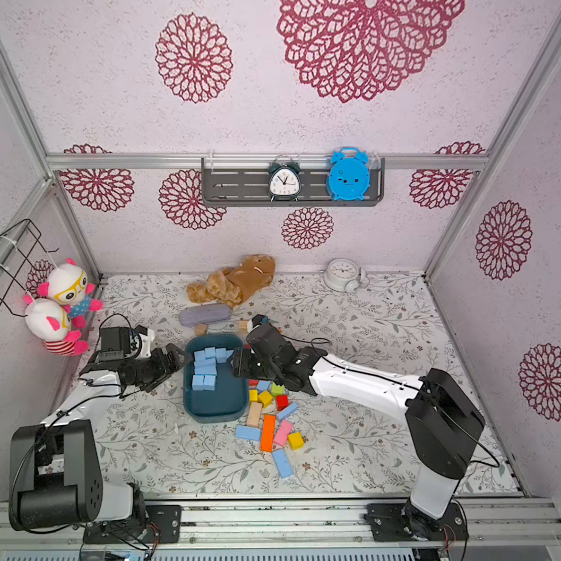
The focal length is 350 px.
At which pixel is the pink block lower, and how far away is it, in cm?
(286, 427), 88.8 cm
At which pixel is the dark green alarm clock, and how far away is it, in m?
(285, 181), 0.918 m
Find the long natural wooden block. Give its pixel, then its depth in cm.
(254, 418), 88.7 cm
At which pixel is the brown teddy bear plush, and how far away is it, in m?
(229, 286), 1.056 m
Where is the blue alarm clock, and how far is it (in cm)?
(348, 176), 91.6 cm
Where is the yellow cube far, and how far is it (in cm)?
(296, 441), 85.7 cm
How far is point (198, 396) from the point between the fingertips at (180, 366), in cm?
10.6
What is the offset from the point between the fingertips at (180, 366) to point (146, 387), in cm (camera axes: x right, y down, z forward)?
-6.6, 3.8, -7.7
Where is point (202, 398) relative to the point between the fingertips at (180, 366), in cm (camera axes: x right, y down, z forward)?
5.0, 9.3, 4.2
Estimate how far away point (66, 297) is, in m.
0.957
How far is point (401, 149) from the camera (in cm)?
94.4
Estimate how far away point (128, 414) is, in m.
0.918
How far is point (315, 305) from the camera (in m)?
1.158
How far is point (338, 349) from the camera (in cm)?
104.2
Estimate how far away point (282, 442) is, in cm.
86.0
